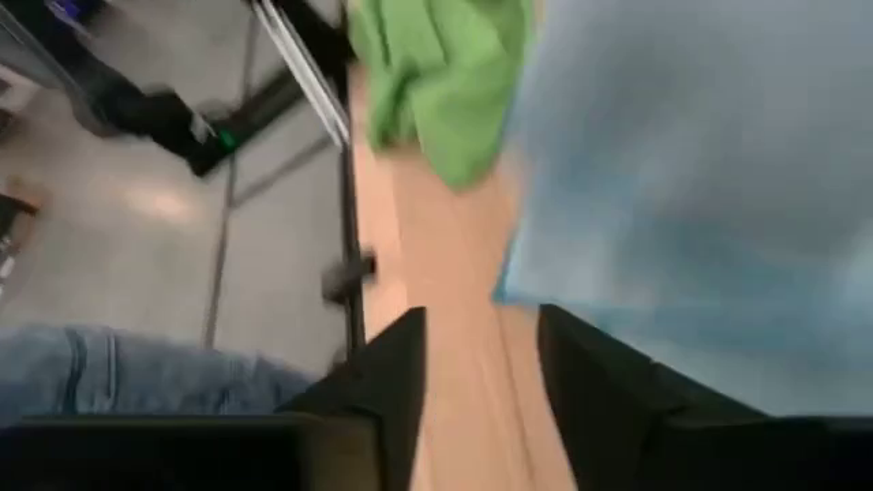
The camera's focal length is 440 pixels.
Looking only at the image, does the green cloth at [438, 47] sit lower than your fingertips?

No.

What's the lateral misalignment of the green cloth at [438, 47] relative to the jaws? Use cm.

Left 1.1 cm.

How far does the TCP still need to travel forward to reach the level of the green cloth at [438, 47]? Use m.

0.304 m.

